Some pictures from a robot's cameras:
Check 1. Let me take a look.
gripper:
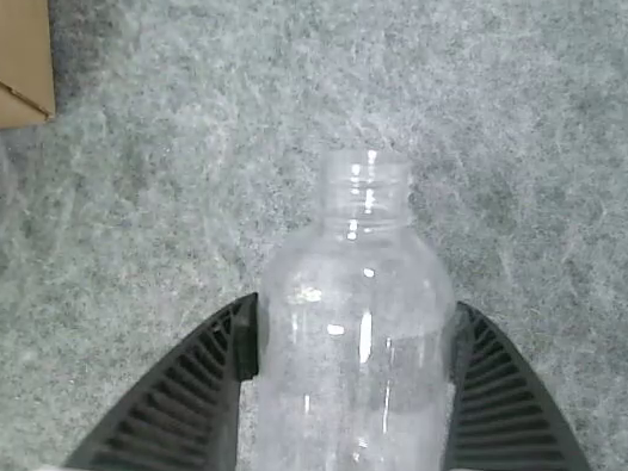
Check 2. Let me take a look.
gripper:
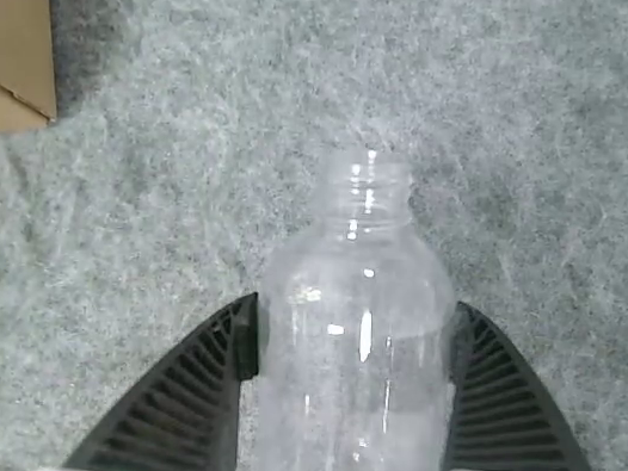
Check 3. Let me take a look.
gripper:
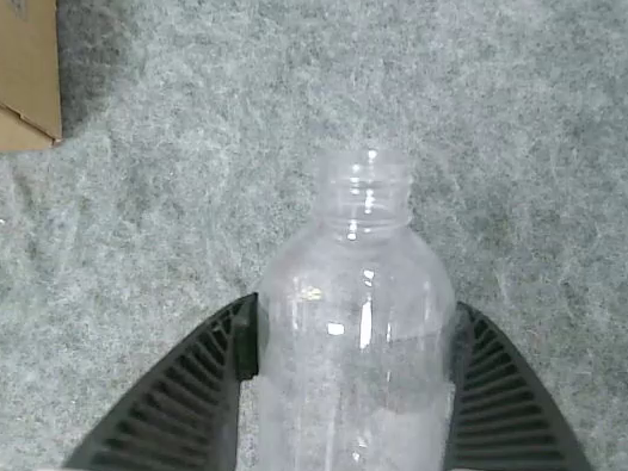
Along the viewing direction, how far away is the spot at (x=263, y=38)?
Depth: 0.193 m.
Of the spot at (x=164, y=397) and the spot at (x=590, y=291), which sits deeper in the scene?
The spot at (x=590, y=291) is further.
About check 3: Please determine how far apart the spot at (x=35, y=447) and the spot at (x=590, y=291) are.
The distance is about 0.187 m.
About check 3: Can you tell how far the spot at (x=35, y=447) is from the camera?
Close to 0.180 m.
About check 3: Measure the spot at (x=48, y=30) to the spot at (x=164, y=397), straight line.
Somewhere around 0.148 m.
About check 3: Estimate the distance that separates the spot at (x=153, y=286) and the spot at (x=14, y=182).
They're about 0.061 m apart.
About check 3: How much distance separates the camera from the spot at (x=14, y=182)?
The camera is 0.191 m from the spot at (x=14, y=182).
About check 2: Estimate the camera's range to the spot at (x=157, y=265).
That's 0.181 m.
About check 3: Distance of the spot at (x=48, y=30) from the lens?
The spot at (x=48, y=30) sits about 0.187 m away.
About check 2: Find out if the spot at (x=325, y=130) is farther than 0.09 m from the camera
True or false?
True.
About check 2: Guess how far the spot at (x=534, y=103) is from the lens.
Maybe 0.178 m.
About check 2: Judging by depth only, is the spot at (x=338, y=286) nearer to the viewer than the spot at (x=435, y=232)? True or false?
True.
